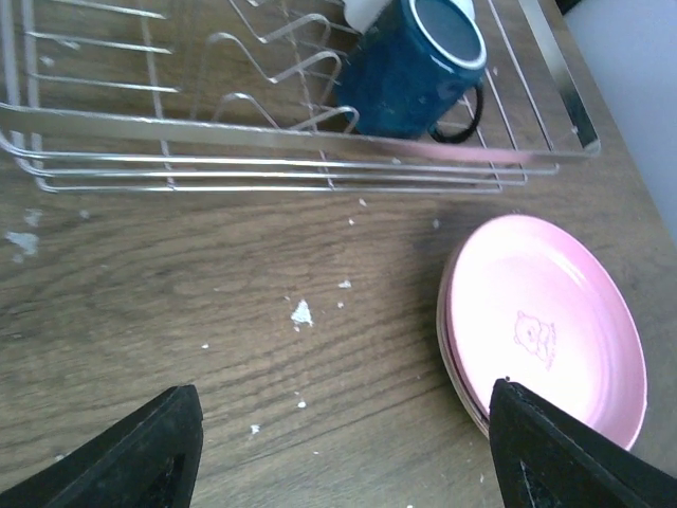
Suppose the image is mirrored so that its top and bottom trade places. Is the handle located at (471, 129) then on the right or left side? -> right
Would the dark blue ceramic mug survive a crop that discards everything to the right of the gripper? -> no
